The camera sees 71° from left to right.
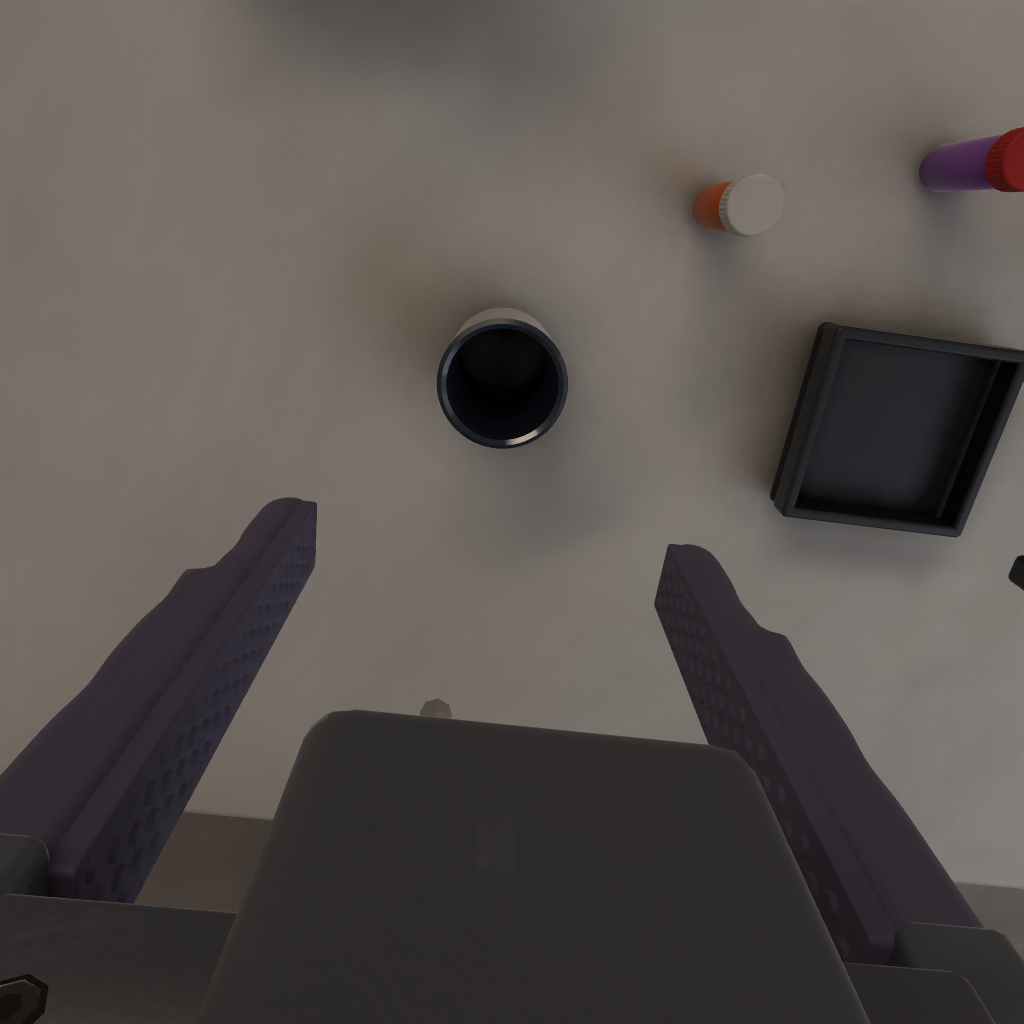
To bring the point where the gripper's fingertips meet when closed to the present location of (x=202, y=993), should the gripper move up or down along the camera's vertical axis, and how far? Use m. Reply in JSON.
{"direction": "down", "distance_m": 0.024}

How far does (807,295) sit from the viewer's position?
1.149 ft

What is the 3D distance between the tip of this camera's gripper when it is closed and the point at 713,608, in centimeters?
5.3

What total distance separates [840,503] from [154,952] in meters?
0.385

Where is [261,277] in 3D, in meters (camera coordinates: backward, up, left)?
(-0.344, 0.113, 0.120)

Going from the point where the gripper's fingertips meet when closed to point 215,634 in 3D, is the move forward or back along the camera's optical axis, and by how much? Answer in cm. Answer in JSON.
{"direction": "back", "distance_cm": 5.9}

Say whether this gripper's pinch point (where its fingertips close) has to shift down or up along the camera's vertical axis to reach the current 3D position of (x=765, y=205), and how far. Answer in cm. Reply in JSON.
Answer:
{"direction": "up", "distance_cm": 12.8}

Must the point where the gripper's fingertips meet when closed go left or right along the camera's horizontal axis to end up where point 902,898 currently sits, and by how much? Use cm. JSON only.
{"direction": "right", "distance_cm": 4.8}

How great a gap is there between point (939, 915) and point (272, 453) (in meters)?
0.354

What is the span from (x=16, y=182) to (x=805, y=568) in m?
0.441

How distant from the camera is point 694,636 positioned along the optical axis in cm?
14.1

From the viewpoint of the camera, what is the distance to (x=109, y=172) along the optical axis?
326mm

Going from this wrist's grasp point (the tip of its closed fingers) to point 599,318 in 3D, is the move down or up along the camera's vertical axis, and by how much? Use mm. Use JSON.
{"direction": "up", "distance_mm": 105}

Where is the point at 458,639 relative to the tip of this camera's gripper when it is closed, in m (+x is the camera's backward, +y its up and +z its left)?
(-0.254, -0.065, 0.027)

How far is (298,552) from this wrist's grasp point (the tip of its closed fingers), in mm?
44

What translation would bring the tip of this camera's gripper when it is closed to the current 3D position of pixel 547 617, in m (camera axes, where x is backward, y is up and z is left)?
(-0.249, -0.052, -0.026)

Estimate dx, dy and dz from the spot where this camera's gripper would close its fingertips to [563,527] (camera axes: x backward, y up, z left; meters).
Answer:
(-0.228, 0.001, -0.033)

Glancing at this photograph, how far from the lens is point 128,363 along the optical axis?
35.9cm

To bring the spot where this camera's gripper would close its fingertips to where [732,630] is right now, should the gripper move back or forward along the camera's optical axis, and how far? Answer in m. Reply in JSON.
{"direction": "back", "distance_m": 0.037}

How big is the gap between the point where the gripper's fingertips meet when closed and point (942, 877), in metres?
0.106
